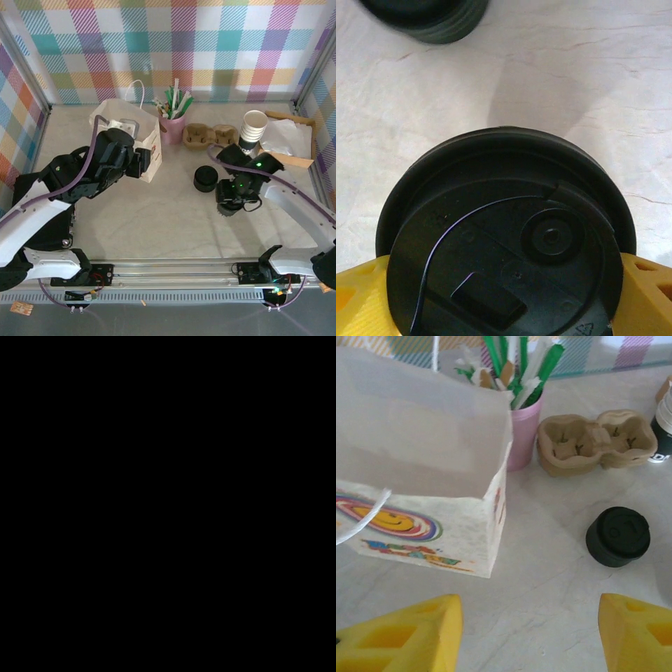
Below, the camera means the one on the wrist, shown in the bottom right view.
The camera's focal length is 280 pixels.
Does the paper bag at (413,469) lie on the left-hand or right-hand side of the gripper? From what I can see, left.
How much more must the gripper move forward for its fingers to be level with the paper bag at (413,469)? Roughly 0.318 m ahead of the tips.
